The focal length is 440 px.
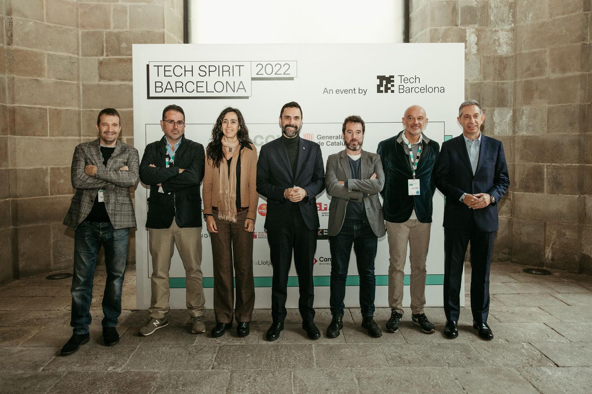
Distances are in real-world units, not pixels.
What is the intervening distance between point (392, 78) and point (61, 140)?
442 centimetres

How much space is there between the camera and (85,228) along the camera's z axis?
3.38 metres

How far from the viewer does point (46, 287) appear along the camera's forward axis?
17.1ft

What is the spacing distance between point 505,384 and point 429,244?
1.72 metres

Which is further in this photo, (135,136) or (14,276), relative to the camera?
(14,276)

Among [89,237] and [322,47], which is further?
[322,47]

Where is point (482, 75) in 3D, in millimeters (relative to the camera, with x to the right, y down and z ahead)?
(2636, -1717, 6254)

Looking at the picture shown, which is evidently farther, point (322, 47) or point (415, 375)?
point (322, 47)

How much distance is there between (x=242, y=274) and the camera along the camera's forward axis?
366cm

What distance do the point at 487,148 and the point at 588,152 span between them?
309cm

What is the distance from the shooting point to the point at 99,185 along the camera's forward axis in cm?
336

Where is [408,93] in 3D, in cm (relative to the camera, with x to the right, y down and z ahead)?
(109, -100, 427)

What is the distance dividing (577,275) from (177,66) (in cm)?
545

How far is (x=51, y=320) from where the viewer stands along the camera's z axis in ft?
13.3

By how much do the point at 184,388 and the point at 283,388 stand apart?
0.63 m

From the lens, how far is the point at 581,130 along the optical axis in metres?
5.77

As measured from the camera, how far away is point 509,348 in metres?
3.38

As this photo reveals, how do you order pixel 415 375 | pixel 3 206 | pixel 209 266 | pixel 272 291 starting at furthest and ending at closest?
pixel 3 206
pixel 209 266
pixel 272 291
pixel 415 375

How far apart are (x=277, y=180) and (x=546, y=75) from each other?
14.9 ft

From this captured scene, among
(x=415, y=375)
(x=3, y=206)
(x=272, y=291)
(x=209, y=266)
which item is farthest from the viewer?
(x=3, y=206)

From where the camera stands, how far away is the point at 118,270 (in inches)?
139

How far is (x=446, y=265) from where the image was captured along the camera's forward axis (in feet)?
12.2

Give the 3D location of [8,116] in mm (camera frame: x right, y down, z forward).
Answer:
(-3584, -1008, 5516)
